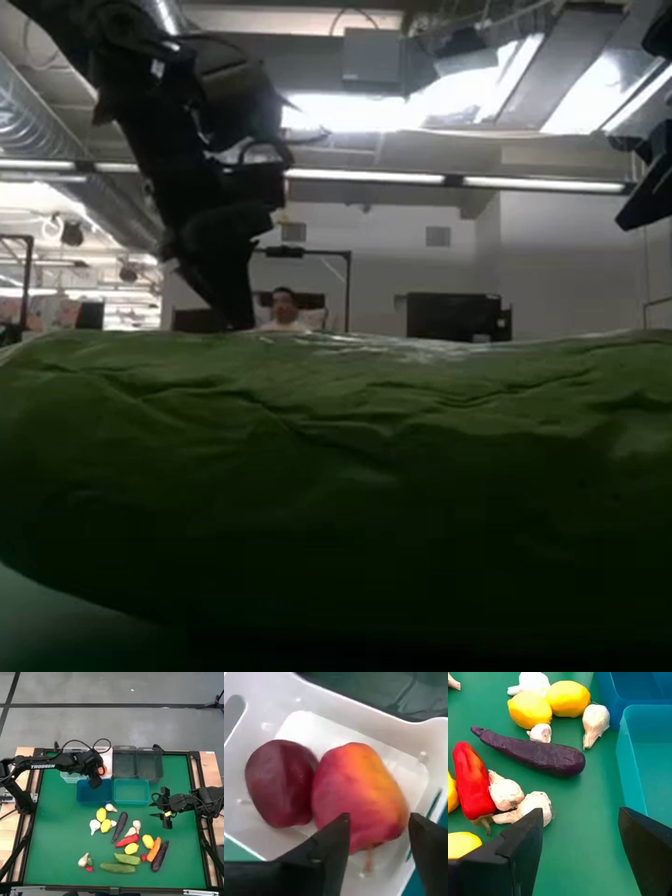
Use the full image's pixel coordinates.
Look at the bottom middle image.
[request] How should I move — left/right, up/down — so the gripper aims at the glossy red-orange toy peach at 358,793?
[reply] 13 mm left and 4 mm up.
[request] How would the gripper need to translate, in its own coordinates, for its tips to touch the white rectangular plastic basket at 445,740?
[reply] 47 mm right, 37 mm up and 45 mm forward.
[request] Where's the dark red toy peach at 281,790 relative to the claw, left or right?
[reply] Left.
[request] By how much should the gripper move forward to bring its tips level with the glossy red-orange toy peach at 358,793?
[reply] 29 mm.
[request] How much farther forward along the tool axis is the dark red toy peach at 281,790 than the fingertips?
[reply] 54 mm.
